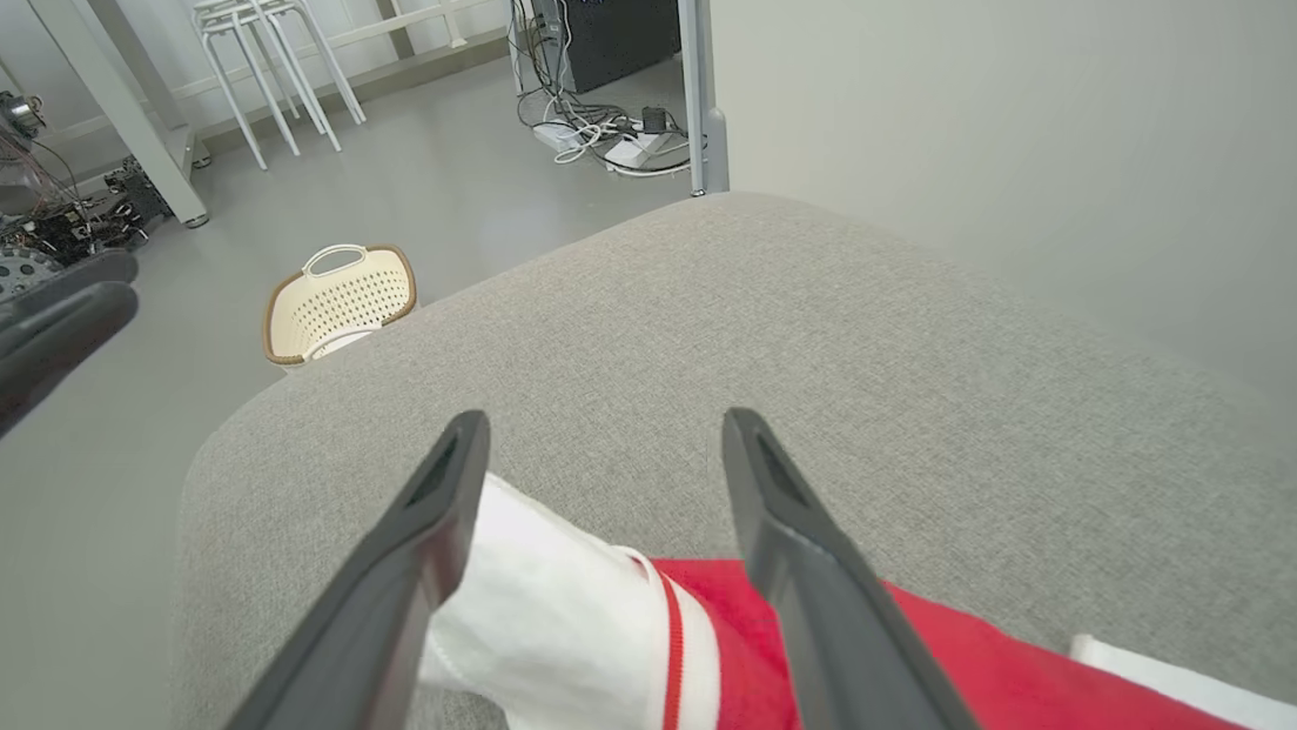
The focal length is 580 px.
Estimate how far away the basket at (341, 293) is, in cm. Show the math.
True span ≈ 25.9 cm
Opposite edges: (262, 334), (407, 260)
Span in the image = √((407 - 262)² + (334 - 260)²) = 163 px
Distance = focal length · true span / span in the image = 580 · 25.9 / 163 = 92.2 cm
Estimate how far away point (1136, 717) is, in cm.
13.0
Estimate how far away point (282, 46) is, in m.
2.023
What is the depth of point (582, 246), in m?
0.468
